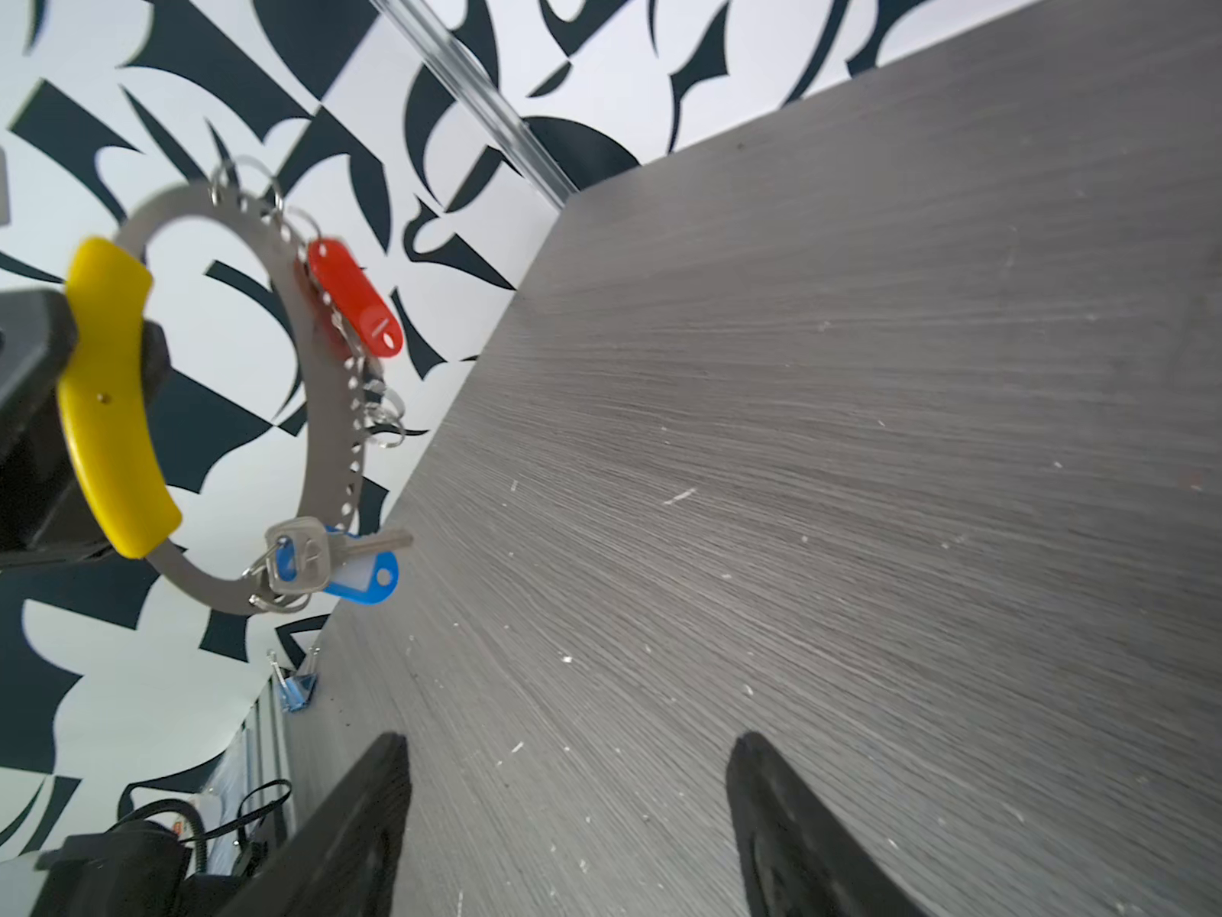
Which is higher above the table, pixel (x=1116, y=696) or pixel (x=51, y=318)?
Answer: pixel (x=51, y=318)
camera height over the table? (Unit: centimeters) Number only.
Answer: 22.7
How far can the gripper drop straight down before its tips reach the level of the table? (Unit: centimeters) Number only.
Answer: 15.2
